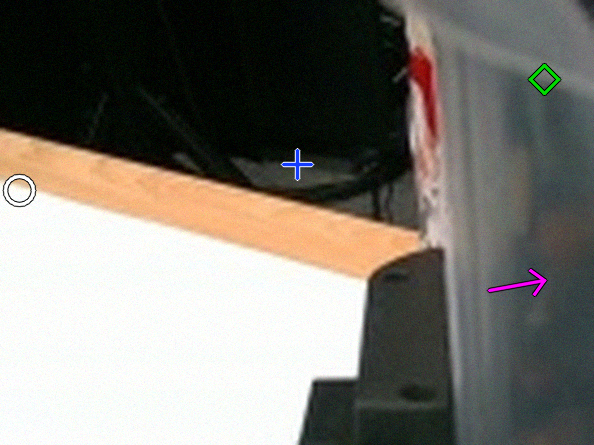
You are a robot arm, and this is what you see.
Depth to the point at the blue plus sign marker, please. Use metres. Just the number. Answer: 1.865
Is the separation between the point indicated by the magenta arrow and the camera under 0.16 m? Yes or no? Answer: Yes.
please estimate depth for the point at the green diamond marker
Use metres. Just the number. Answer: 0.060
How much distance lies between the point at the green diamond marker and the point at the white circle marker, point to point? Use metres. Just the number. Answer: 0.630
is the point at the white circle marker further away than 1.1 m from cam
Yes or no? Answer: No.
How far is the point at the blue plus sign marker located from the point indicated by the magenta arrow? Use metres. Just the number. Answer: 1.804
